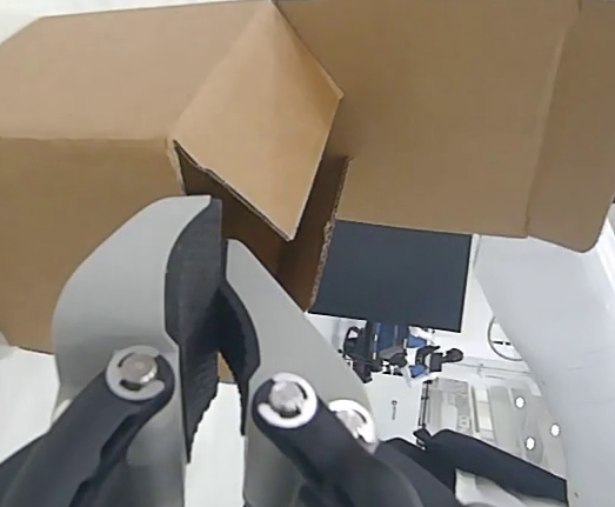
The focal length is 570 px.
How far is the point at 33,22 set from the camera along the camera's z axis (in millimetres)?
169

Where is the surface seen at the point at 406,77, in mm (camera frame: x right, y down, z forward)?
(28, -50, 165)

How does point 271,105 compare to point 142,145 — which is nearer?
point 142,145

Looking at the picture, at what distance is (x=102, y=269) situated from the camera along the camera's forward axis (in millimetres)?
96

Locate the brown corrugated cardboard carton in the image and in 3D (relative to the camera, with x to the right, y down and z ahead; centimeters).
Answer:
[438, 106], at (3.7, -4.2, 16.9)

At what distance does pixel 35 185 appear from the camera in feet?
0.404

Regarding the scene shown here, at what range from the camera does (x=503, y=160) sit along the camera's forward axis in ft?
0.580

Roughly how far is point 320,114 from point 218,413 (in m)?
0.287

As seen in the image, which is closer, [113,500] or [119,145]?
[113,500]

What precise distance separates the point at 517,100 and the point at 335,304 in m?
1.115

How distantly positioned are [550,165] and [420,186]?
38mm

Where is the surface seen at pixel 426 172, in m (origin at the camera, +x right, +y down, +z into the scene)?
(0.037, -0.026, 0.186)

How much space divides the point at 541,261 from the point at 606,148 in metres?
0.236

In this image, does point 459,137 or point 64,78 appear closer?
point 64,78

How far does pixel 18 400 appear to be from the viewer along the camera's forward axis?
17.9 cm

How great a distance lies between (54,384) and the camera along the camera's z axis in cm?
19.8

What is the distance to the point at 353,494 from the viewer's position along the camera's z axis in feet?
0.248

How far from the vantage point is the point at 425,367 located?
7.114 meters
